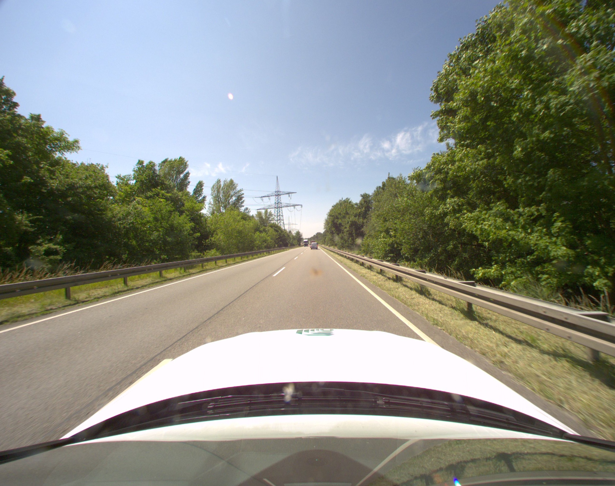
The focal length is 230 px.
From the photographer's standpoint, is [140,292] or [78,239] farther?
[78,239]

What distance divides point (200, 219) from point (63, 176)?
22.4m

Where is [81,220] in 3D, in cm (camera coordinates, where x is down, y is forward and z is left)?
(-106, 1197, 1198)

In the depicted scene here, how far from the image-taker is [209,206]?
58825 mm

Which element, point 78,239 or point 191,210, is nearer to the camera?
point 78,239

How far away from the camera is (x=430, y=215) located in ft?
39.4

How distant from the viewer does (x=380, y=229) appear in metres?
20.5

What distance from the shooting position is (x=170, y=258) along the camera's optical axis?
16702 millimetres

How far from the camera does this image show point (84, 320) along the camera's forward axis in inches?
185

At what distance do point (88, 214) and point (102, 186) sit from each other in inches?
84.2

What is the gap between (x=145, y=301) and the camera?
6434 mm

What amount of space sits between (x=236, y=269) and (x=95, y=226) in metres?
8.21

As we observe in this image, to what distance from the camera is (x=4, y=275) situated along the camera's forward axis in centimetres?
869

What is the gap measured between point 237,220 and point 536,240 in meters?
33.1

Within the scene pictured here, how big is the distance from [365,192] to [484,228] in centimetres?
3005

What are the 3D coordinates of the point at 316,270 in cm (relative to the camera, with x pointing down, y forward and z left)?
(159, 1295, -26)

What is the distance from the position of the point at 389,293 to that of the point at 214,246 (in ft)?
86.3

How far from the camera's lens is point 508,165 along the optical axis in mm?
6828

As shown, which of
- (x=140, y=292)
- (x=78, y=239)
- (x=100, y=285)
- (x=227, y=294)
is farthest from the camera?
(x=78, y=239)

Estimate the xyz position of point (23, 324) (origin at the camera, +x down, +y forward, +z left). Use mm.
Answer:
(1639, 4589, 5744)

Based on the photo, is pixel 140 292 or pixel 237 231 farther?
pixel 237 231

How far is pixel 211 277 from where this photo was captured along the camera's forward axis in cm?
1109

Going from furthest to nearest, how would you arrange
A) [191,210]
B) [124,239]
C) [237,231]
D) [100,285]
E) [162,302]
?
[237,231] > [191,210] > [124,239] > [100,285] > [162,302]
